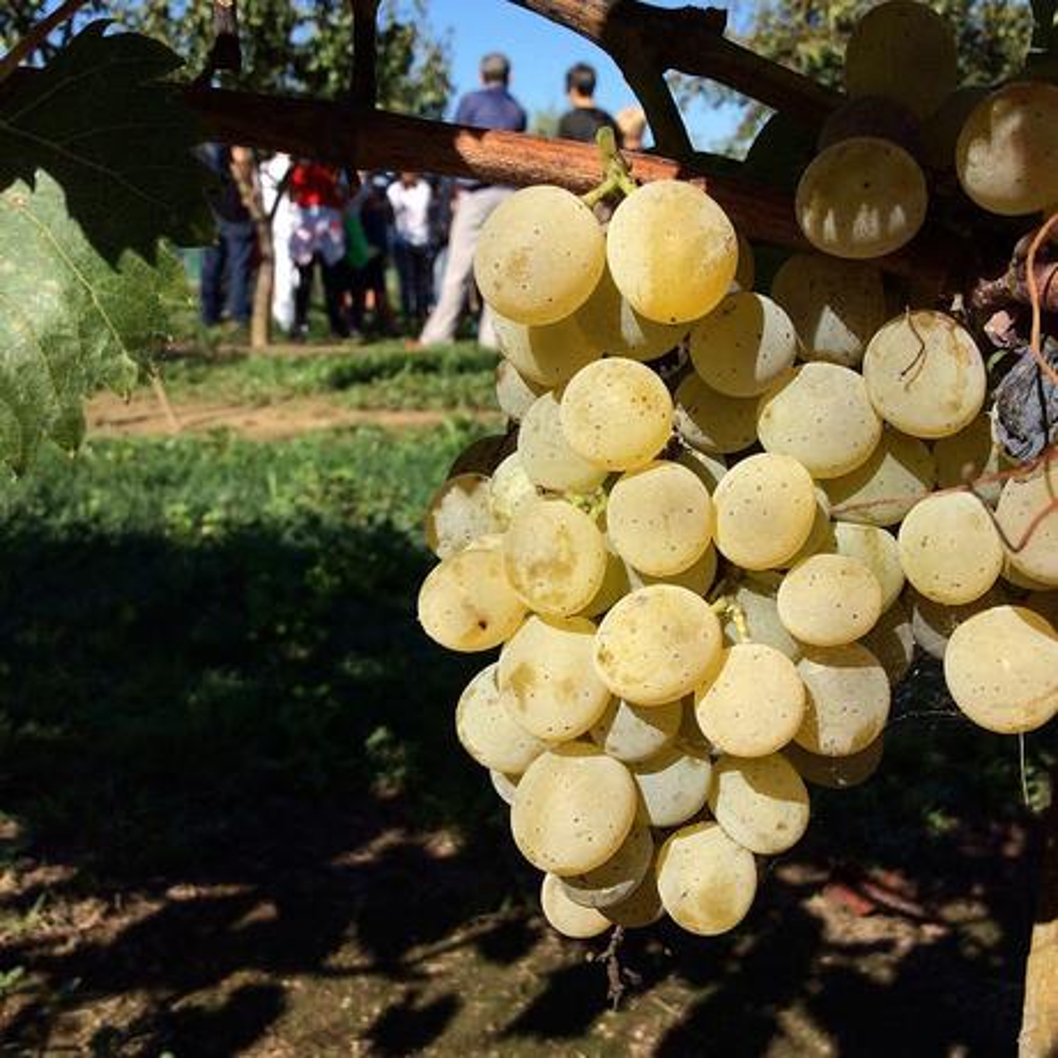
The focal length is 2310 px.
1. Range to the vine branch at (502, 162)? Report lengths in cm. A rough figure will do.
Looks like 29 cm.
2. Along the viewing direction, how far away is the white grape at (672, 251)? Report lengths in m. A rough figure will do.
About 0.28 m from the camera.
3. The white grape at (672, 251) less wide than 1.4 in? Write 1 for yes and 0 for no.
1
